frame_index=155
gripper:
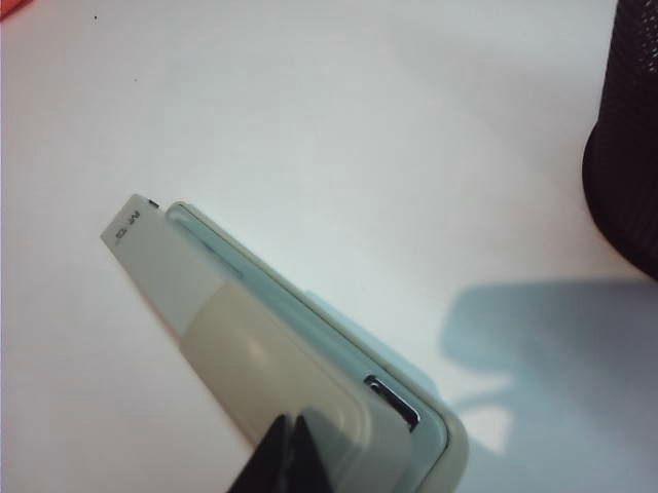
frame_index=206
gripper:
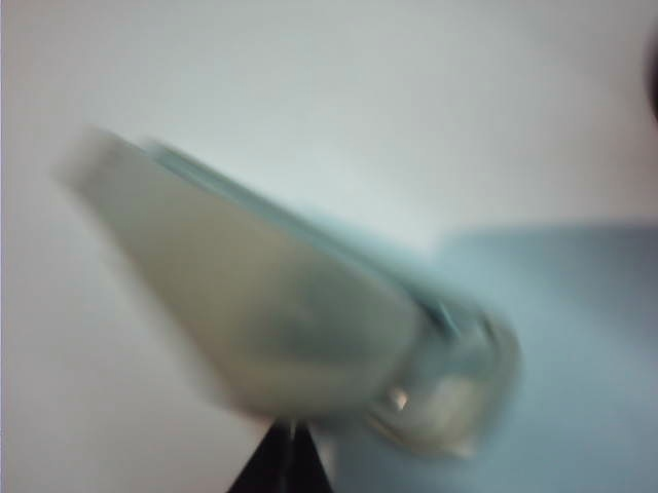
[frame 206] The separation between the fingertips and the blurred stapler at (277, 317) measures forty-nine millimetres.
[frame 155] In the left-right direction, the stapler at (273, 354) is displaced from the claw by six millimetres left.
